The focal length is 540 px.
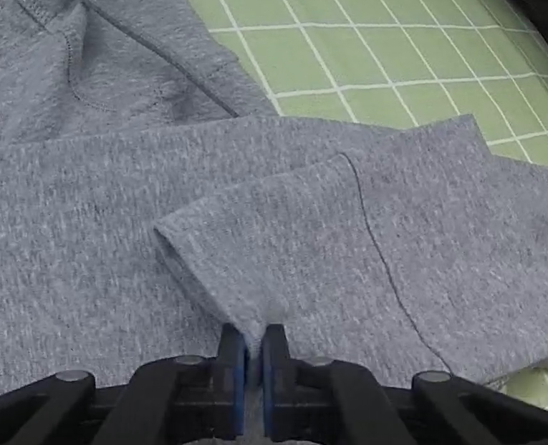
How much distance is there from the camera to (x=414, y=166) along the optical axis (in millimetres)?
203

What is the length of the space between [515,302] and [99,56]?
0.660 feet

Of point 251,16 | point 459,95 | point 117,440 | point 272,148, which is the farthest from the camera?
point 459,95

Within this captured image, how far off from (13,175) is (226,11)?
0.156m

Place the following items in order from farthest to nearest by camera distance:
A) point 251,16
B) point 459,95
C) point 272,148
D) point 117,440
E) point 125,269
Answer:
1. point 459,95
2. point 251,16
3. point 272,148
4. point 125,269
5. point 117,440

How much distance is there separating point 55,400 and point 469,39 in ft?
1.148

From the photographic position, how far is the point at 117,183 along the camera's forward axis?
17.3 centimetres

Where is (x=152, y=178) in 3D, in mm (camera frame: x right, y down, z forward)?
(-41, -15, 176)

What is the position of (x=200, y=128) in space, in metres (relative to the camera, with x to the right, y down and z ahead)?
(-0.026, -0.034, 0.187)

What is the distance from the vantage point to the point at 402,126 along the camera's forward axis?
27.2 centimetres

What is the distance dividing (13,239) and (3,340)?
0.111ft

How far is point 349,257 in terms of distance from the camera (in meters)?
0.175

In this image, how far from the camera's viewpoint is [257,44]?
10.40 inches

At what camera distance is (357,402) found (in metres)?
0.088

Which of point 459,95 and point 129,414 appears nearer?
point 129,414

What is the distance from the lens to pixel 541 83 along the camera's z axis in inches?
13.85

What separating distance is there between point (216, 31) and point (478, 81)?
0.173 meters

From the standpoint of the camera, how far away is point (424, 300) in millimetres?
180

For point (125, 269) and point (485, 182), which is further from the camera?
point (485, 182)

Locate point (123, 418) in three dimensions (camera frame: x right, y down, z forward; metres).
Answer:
(-0.024, 0.032, 0.080)

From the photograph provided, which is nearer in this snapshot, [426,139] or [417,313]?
[417,313]

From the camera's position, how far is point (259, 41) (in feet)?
0.874

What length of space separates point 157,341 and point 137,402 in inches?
2.90
